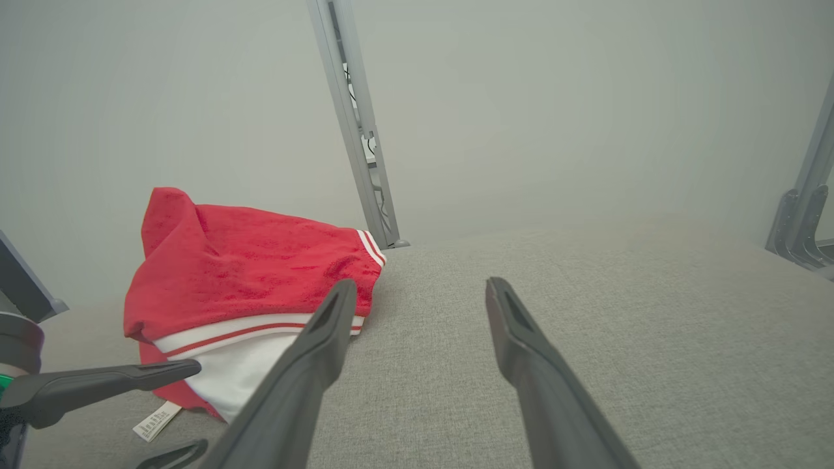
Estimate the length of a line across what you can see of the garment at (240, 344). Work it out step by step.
Actual span ~ 17.5 cm
Edge pixels: (224, 418), (270, 213)
Span in pixels = sqrt((270 - 224)**2 + (418 - 213)**2) = 210 px
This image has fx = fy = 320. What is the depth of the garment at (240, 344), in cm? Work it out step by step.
Depth = focal length * actual span / span in pixels = 320 * 17.5 / 210 = 26.7 cm
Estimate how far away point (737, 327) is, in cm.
23.1
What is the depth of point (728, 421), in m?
0.175
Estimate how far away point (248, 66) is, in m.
0.616
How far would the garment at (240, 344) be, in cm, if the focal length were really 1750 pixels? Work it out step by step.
Depth = focal length * actual span / span in pixels = 1750 * 17.5 / 210 = 145.8 cm
